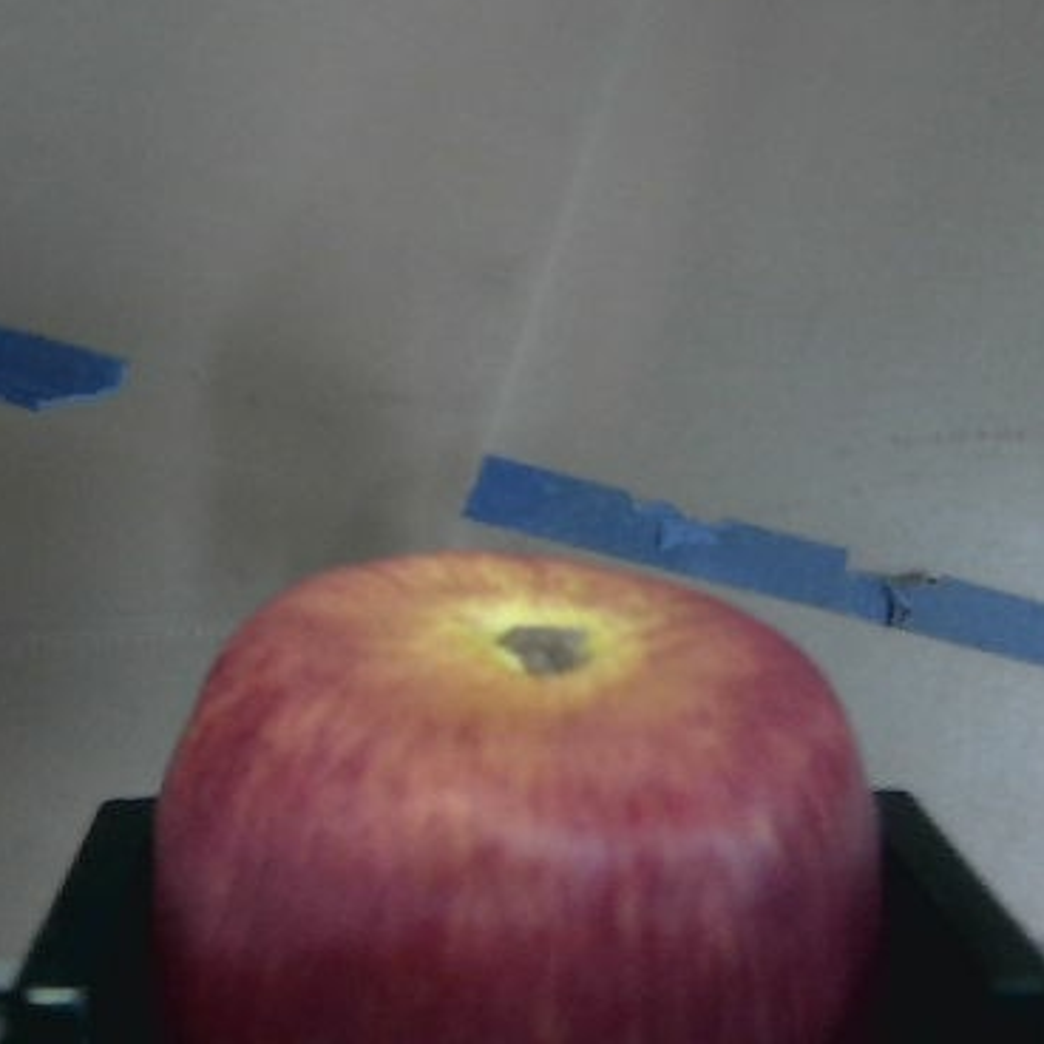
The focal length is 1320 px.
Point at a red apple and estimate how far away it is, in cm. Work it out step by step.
Location: (489, 801)
Endpoints: (160, 798), (872, 798)
Span in pixels = 872 − 160 = 712 px
Real span ≈ 8.1 cm
Depth = focal length × real span ÷ span in pixels = 1320 × 8.1 ÷ 712 = 15.0 cm
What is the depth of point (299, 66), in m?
0.169
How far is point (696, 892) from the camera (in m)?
0.135
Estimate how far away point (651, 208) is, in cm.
18.0
